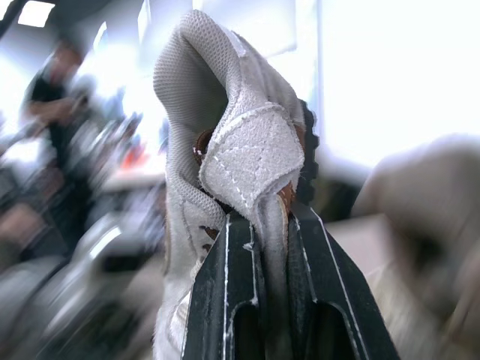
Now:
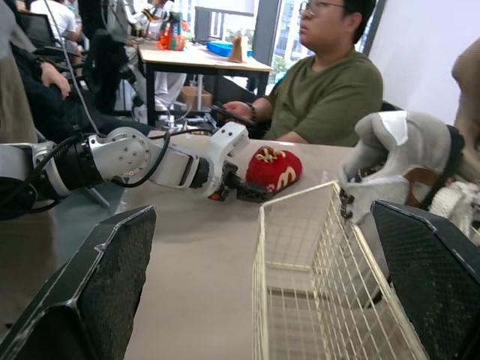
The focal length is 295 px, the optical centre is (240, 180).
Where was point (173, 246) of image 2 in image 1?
out of view
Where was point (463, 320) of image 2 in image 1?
on the gripper
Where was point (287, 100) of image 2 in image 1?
hidden
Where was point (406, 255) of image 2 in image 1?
on the gripper
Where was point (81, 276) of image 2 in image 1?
on the gripper
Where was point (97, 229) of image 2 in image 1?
on the gripper
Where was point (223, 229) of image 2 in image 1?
out of view
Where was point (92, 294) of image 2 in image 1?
on the gripper
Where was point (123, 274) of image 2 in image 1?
on the gripper
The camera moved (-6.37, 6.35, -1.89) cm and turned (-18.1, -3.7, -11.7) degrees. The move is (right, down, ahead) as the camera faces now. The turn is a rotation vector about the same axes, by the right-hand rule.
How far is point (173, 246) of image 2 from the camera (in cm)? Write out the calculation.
In image 1: out of view, so can't triangulate
Estimated depth ≈ 36.5 cm
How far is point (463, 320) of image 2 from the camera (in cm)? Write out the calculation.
In image 1: it moves with the camera, so can't triangulate
Estimated depth ≈ 6.1 cm
